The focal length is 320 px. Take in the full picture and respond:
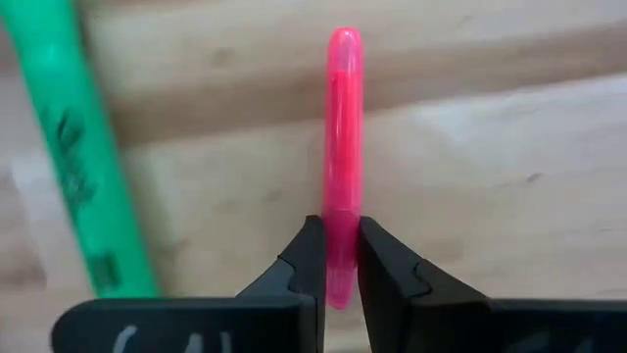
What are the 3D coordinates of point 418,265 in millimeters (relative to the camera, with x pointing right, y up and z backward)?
(23, -20, -72)

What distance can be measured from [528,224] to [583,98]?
4.7 centimetres

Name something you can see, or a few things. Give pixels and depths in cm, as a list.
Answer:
- pink marker [343,146]: 9.2 cm

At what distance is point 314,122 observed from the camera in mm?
109

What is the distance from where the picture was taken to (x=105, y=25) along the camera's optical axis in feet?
0.333

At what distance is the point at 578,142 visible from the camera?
0.364 ft

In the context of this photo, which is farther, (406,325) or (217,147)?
(217,147)

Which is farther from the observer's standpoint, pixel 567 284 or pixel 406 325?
pixel 567 284

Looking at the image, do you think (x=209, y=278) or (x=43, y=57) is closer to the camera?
(x=43, y=57)

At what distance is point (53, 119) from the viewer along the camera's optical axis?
89mm

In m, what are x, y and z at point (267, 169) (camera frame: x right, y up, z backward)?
(-0.017, 0.004, -0.112)

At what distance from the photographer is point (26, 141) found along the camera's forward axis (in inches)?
4.28

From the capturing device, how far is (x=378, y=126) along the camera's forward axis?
109mm

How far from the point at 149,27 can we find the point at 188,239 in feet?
0.240

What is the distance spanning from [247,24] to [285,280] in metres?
0.082

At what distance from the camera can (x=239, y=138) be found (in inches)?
4.31

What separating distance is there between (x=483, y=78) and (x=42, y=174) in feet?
0.515

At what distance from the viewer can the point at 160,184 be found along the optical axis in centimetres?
11.2
